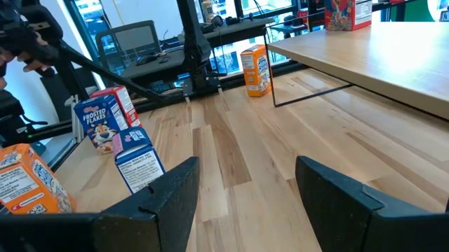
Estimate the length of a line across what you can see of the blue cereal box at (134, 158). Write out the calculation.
Actual size ≈ 3.9 cm
Endpoints: (117, 167), (153, 149)
Size in pixels = √((153 - 117)² + (167 - 149)²) = 40 px
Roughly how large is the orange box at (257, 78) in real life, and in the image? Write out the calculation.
Actual size ≈ 12.9 cm
Endpoints: (252, 47), (261, 96)
Size in pixels = √((261 - 252)² + (96 - 47)²) = 50 px
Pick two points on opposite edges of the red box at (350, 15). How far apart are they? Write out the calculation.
Actual size ≈ 7.9 cm
Endpoints: (325, 15), (371, 15)
Size in pixels = 371 - 325 = 46 px
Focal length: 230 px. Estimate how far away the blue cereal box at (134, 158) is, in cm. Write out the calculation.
Distance from the camera = focal length × actual size / size in pixels = 230 × 3.9 / 40 = 22.4 cm
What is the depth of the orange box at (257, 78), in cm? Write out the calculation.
Distance from the camera = focal length × actual size / size in pixels = 230 × 12.9 / 50 = 59.3 cm
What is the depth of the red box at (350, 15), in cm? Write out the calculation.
Distance from the camera = focal length × actual size / size in pixels = 230 × 7.9 / 46 = 39.5 cm
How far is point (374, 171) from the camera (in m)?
0.299
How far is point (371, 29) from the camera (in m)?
0.375
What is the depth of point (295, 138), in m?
0.411
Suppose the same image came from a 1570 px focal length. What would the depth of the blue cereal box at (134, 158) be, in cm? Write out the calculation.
Distance from the camera = focal length × actual size / size in pixels = 1570 × 3.9 / 40 = 153.1 cm
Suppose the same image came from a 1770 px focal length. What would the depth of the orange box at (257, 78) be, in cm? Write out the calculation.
Distance from the camera = focal length × actual size / size in pixels = 1770 × 12.9 / 50 = 456.7 cm
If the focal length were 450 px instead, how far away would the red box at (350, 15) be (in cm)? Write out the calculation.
Distance from the camera = focal length × actual size / size in pixels = 450 × 7.9 / 46 = 77.3 cm
